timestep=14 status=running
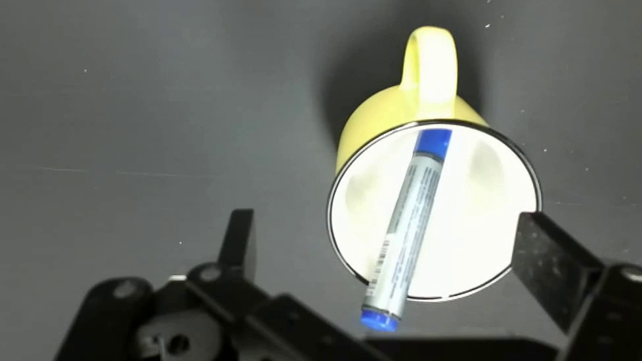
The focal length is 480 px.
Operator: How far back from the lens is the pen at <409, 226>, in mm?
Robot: Approximately 220 mm.
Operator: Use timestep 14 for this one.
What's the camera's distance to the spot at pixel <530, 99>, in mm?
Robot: Approximately 289 mm.
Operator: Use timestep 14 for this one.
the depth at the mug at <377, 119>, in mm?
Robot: Approximately 236 mm.
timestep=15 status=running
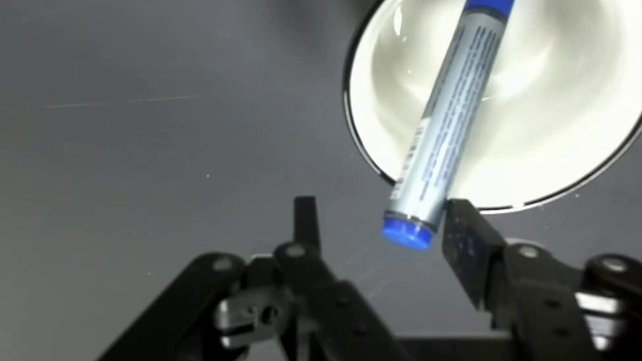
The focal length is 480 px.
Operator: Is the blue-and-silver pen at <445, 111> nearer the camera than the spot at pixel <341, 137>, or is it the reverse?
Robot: The blue-and-silver pen at <445, 111>.
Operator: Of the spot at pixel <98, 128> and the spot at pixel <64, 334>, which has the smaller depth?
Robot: The spot at pixel <98, 128>.
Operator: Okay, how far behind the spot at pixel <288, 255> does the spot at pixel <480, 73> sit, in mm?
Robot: Approximately 33 mm.
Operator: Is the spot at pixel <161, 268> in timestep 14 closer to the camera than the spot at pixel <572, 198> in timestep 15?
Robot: No.
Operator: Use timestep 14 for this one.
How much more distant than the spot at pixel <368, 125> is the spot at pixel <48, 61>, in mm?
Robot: Approximately 51 mm.
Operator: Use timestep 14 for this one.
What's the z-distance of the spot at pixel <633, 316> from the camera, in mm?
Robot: Approximately 97 mm.
